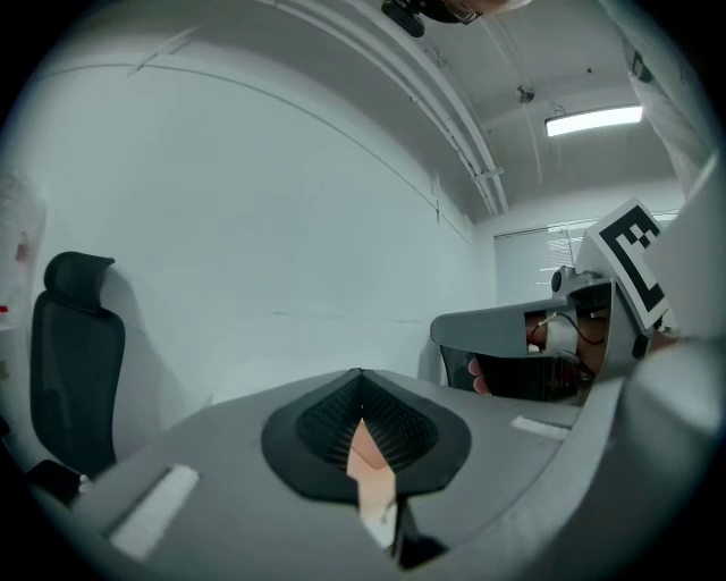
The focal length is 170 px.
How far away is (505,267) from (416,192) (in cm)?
183.5

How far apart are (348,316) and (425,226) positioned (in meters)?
1.025

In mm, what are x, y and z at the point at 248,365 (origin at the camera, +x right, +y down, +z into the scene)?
(-405, 283, 516)

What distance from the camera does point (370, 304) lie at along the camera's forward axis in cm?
89.7

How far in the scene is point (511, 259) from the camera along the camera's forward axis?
1984 millimetres

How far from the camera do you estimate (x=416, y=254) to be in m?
1.206

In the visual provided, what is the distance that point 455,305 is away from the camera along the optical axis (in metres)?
1.614

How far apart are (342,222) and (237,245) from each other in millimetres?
480

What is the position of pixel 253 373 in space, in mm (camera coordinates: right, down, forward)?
(-394, 316, 522)

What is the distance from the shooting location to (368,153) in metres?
0.967

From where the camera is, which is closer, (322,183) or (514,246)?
(322,183)

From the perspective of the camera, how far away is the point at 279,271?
0.617 metres

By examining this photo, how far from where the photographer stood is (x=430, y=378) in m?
1.259

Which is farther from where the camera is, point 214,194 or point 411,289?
point 411,289

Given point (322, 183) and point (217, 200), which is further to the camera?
point (322, 183)

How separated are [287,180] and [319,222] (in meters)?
0.235

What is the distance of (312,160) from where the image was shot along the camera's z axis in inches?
28.15

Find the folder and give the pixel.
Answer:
[370, 454]
